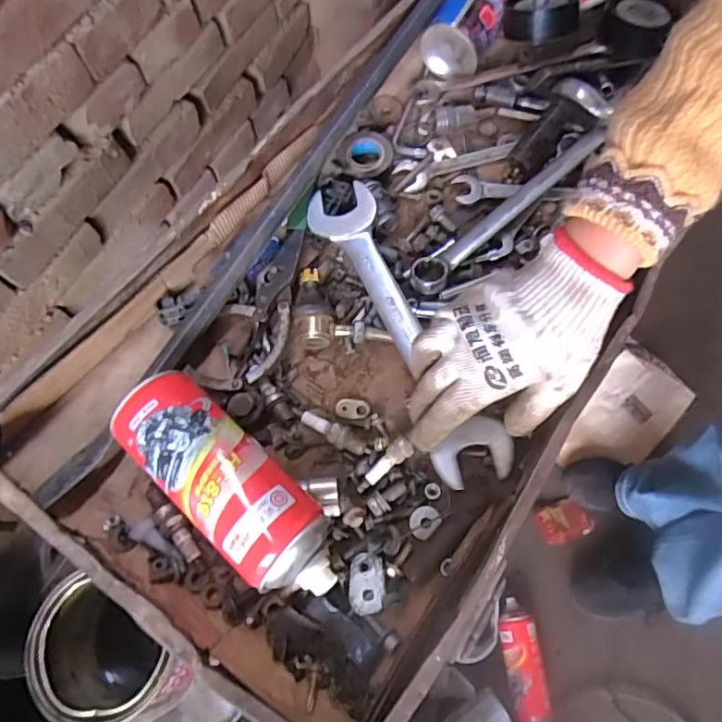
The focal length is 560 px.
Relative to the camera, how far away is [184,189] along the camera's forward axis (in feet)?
2.810

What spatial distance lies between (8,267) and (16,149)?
13.7 cm

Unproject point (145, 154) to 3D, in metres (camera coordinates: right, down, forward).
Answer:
(-0.286, -0.278, 0.758)

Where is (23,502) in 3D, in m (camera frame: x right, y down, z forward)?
(-0.220, 0.092, 0.388)

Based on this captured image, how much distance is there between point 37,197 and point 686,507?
1.034 m

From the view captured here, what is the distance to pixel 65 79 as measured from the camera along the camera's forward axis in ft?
1.936

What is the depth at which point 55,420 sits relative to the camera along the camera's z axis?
454 millimetres

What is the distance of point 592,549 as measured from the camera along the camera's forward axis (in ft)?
3.237

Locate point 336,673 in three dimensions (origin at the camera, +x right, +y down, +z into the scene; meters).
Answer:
(-0.015, 0.212, 0.392)

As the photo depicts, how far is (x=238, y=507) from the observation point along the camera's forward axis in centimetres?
36.4

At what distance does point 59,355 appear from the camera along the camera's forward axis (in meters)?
0.433

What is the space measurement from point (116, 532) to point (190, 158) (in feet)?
1.980

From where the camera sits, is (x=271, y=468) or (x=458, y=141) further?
(x=458, y=141)

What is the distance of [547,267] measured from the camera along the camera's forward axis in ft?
1.149

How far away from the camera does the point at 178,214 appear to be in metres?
0.874

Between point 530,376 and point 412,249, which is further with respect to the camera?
point 412,249

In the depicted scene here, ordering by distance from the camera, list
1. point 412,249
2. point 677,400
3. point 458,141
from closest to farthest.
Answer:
point 412,249, point 458,141, point 677,400

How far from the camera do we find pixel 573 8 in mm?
514

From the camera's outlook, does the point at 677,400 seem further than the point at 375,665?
Yes

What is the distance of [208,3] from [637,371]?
1.010 metres

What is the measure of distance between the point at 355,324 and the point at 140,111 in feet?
1.504

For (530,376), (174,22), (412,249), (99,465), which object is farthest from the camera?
(174,22)

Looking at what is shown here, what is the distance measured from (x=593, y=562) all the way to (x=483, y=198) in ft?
2.462
